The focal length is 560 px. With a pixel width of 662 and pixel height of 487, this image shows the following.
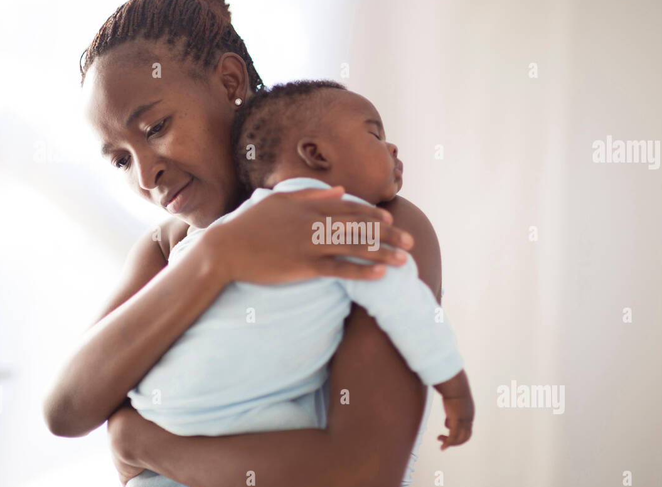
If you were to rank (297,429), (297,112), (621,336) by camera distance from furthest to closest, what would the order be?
(621,336) → (297,112) → (297,429)

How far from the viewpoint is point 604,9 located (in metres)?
1.68

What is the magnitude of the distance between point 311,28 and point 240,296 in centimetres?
134

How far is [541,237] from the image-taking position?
1715mm

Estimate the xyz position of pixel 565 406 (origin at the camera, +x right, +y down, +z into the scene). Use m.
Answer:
(0.72, 0.50, 1.70)

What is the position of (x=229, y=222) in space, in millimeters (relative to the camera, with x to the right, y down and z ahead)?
(-113, -23, 633)

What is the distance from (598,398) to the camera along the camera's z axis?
1679 millimetres

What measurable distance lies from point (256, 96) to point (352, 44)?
42.6 inches

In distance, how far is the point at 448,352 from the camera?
0.63 meters

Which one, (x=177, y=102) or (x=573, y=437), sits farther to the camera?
(x=573, y=437)

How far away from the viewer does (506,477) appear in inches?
68.1

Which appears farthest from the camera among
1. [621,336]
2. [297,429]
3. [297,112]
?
[621,336]

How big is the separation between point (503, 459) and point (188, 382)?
1435 mm

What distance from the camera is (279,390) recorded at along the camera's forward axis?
24.5 inches

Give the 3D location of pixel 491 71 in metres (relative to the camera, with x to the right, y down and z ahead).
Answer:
(0.50, -0.53, 1.74)

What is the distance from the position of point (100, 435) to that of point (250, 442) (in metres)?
1.41

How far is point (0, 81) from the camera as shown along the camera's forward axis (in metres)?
1.73

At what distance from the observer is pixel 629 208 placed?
65.9 inches

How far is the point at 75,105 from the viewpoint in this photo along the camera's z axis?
5.74 feet

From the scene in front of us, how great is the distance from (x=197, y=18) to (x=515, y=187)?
3.78 feet

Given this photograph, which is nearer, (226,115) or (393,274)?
(393,274)

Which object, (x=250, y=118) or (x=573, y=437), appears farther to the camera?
(x=573, y=437)

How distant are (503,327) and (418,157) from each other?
0.60 m
